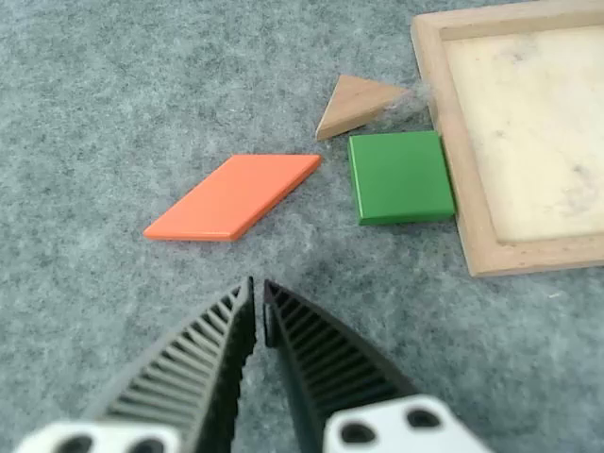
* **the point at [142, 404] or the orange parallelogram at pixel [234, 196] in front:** point at [142, 404]
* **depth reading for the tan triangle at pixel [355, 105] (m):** 0.173
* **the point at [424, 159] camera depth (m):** 0.156
